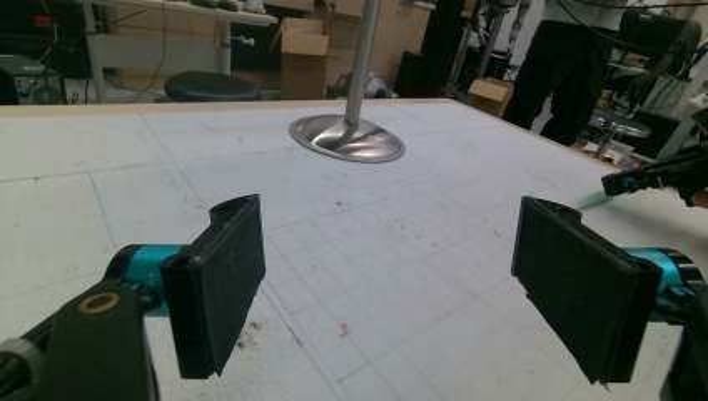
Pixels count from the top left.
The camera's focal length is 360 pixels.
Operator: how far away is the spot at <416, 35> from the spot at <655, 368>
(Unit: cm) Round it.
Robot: Roughly 359 cm in a straight line.
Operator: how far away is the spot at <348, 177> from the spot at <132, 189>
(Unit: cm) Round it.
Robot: Roughly 19 cm in a straight line.
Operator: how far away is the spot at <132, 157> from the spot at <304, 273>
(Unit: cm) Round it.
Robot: Roughly 21 cm in a straight line.
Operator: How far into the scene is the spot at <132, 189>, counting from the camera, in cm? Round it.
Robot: The spot at <132, 189> sits about 29 cm away.
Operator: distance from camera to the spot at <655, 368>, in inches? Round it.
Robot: Roughly 9 in.
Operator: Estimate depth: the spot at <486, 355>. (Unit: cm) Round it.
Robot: Depth: 21 cm.
